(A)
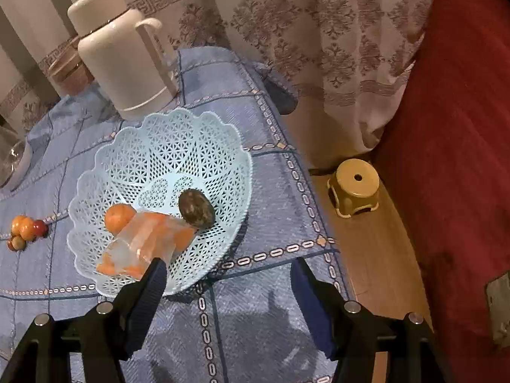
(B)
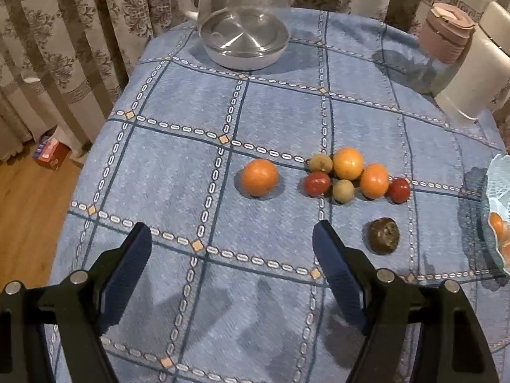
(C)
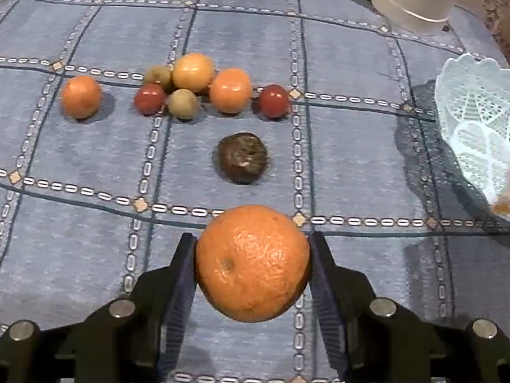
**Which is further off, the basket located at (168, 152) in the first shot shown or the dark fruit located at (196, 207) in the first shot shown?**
The basket

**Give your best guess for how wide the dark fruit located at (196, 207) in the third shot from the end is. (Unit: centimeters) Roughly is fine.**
~3 cm

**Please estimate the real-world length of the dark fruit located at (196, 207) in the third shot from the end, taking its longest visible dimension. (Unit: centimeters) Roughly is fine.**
~5 cm

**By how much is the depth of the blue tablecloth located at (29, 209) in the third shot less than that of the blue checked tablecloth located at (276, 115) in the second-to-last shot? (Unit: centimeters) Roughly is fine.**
8 cm

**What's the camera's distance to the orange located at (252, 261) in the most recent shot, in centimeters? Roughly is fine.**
~10 cm

